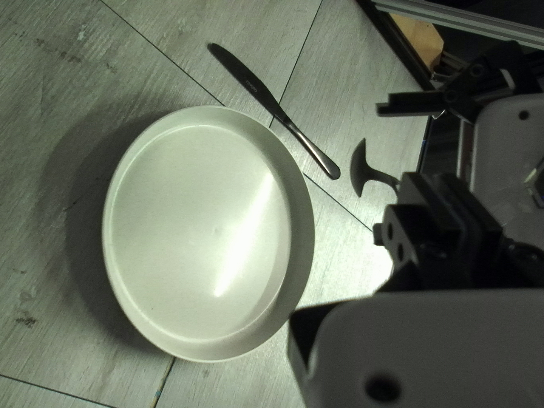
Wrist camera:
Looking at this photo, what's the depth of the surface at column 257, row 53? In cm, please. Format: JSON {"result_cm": 50.1}
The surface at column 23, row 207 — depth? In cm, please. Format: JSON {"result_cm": 31.9}
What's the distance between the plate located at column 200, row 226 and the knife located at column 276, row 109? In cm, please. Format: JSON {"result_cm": 18.6}
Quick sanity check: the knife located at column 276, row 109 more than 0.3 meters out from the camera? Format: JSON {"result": true}
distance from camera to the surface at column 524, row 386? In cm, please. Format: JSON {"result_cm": 6.5}
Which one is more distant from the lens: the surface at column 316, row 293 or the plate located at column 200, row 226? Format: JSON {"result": "surface at column 316, row 293"}
